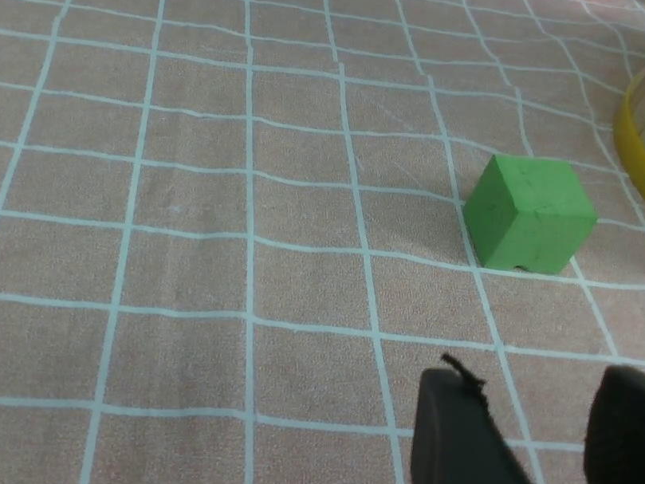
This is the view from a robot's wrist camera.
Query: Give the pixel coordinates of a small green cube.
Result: <528, 210>
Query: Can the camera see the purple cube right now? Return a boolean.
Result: false
